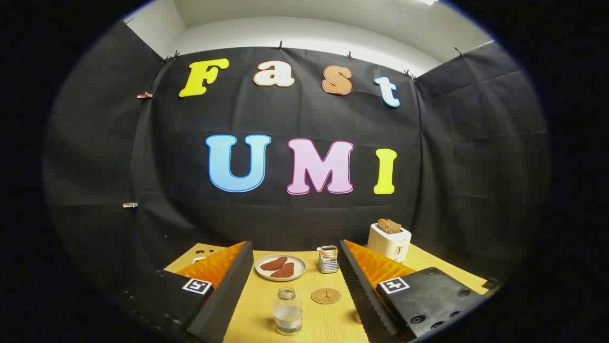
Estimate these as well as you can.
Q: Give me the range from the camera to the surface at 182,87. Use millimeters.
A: 674 mm.
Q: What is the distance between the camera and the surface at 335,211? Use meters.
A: 0.850 m.
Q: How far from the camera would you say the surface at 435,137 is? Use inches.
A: 37.8 in.
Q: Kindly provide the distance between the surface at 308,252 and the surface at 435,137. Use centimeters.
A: 117.2 cm.
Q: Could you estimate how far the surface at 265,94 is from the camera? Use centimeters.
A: 78.6 cm.
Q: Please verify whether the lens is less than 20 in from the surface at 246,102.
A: No.
